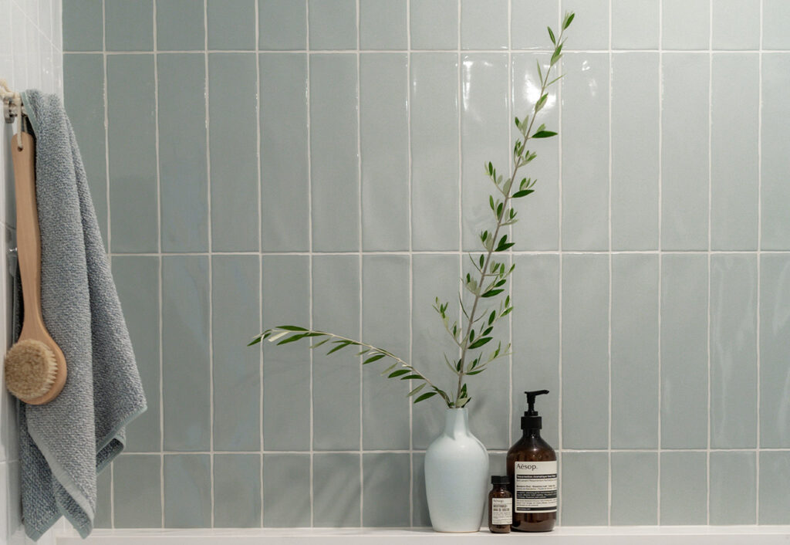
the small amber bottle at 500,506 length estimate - 0.1 meters
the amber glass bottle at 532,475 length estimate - 0.2 meters
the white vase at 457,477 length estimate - 0.2 meters
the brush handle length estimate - 0.3 meters
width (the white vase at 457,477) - 0.1 meters
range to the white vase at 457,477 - 1.8 meters
